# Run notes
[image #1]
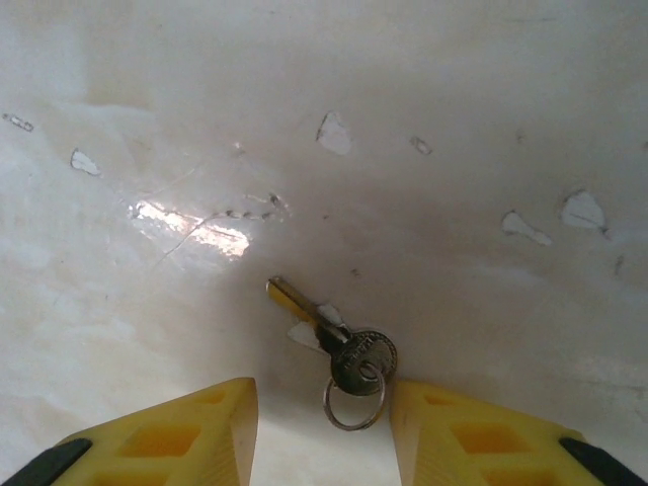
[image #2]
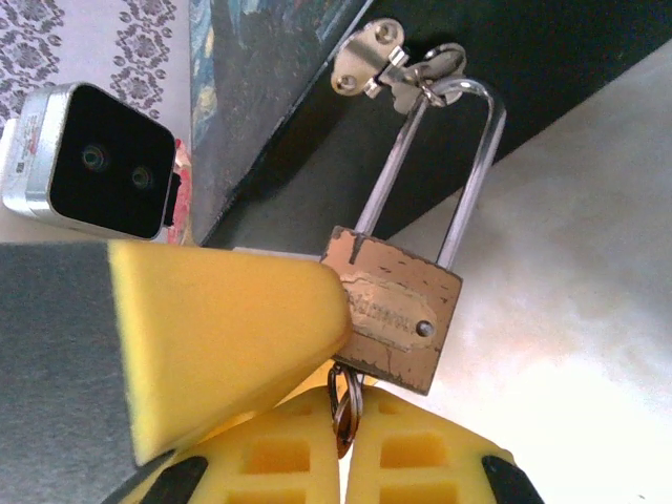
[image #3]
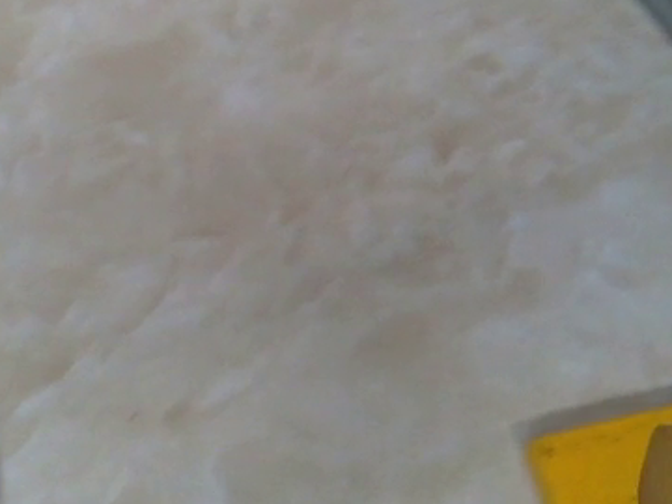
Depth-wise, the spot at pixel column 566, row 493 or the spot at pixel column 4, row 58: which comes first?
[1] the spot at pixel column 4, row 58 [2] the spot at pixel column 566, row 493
2
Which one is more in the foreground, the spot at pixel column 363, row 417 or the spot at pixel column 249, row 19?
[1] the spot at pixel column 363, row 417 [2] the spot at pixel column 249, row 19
1
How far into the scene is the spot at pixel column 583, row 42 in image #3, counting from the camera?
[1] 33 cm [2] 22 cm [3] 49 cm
1
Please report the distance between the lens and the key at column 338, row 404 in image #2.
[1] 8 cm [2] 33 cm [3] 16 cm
1
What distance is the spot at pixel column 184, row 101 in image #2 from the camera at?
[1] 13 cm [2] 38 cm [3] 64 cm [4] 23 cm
3
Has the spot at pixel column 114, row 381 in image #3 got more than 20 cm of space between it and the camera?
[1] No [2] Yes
2
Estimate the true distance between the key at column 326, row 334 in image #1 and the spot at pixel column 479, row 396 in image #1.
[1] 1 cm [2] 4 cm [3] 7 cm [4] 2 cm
2
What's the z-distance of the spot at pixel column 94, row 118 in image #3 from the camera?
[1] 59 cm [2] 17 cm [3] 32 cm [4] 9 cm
3
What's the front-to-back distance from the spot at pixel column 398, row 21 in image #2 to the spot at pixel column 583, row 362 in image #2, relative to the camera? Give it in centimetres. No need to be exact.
3 cm
